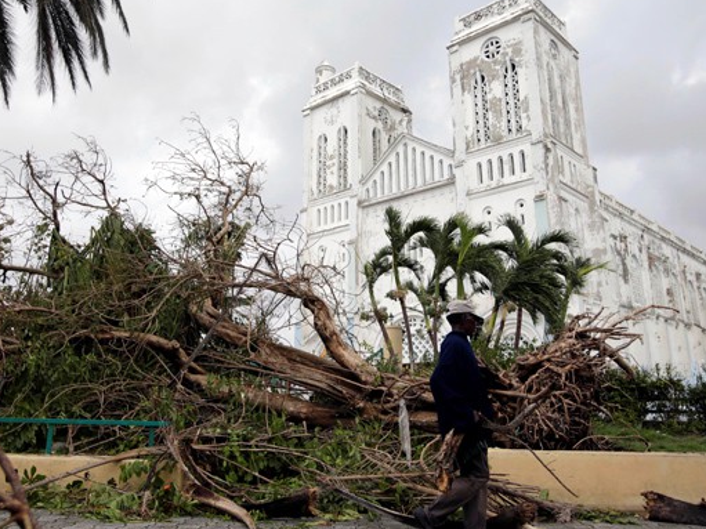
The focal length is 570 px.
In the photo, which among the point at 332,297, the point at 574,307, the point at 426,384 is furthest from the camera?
the point at 574,307

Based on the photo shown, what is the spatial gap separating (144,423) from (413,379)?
9.44 ft

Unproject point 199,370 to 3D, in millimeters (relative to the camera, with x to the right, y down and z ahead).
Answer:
(-1843, 1277, 6819)

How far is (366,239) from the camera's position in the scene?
2774 centimetres

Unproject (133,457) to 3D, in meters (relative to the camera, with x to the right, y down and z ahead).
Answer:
(-1.96, 1.72, 5.06)

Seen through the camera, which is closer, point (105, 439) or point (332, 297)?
point (105, 439)

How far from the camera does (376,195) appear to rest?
28.1 m

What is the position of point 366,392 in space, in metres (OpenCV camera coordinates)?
(0.16, 1.49, 6.65)

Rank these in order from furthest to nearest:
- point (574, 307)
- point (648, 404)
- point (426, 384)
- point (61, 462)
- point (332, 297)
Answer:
point (574, 307) > point (648, 404) > point (332, 297) > point (426, 384) > point (61, 462)

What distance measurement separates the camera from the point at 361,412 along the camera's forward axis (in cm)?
659

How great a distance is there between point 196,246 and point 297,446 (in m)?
2.99

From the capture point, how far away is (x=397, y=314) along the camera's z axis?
82.6 ft

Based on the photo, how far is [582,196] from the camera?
79.9 feet

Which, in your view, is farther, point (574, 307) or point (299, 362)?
point (574, 307)

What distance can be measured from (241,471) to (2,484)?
217 centimetres

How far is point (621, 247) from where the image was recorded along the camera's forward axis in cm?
2781

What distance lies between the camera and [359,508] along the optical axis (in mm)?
4991

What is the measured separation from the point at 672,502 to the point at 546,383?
1.40 m

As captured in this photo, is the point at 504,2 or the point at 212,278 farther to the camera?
the point at 504,2

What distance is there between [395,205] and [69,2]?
1896 centimetres

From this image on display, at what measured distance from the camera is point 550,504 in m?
4.98

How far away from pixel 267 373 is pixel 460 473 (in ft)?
10.9

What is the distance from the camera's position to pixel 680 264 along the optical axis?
1436 inches
